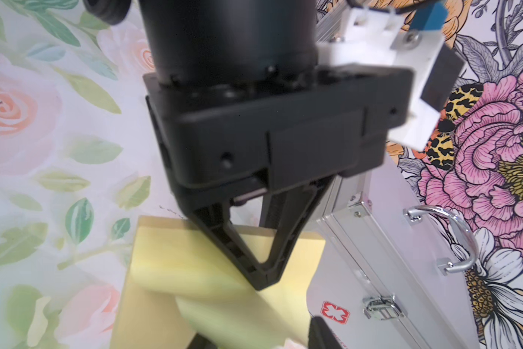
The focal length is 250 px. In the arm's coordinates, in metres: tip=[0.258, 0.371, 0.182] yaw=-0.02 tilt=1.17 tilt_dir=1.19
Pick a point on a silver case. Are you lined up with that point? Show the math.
Silver case: pixel (380, 255)
Going straight down, the gripper lands at: (130, 341)
Error right in the picture ≈ 0.177 m
Error up in the picture ≈ 0.071 m
Picture right, in the arm's axes = (cos(yaw), sin(yaw)) = (cos(-0.02), sin(-0.02)) = (1.000, -0.020)
Picture up, in the arm's axes = (-sin(yaw), cos(yaw)) = (0.020, 1.000)
Move = error right · picture right + error up · picture up = 0.177 · (1.000, -0.020) + 0.071 · (0.020, 1.000) = (0.178, 0.067) m
New position = tip + move = (0.258, 0.371) + (0.178, 0.067) = (0.436, 0.438) m
Distance to move = √(0.178² + 0.067²) = 0.190 m
Lined up (within 0.02 m)? 0.190 ≥ 0.02, so no
